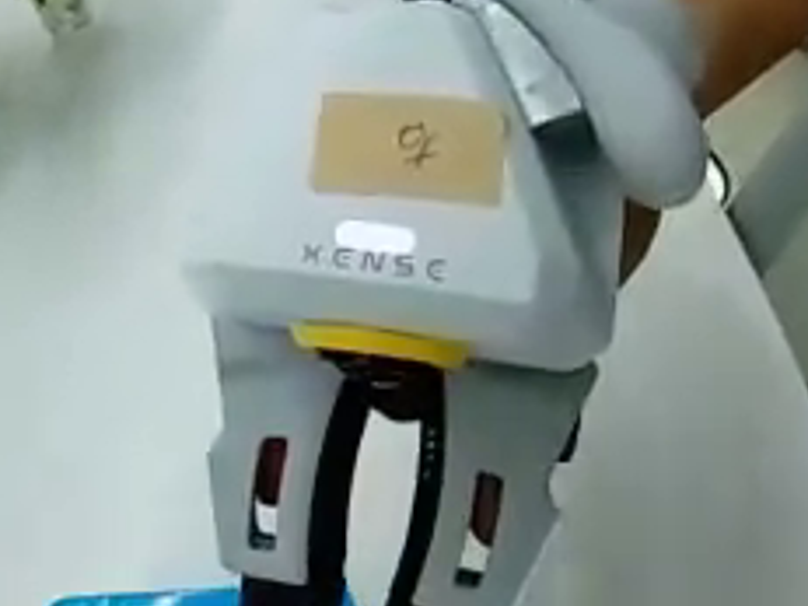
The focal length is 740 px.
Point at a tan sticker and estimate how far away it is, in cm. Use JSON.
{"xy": [379, 141], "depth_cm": 9.6}
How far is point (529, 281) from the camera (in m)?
0.093
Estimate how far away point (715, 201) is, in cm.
42.3
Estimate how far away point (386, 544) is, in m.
0.323
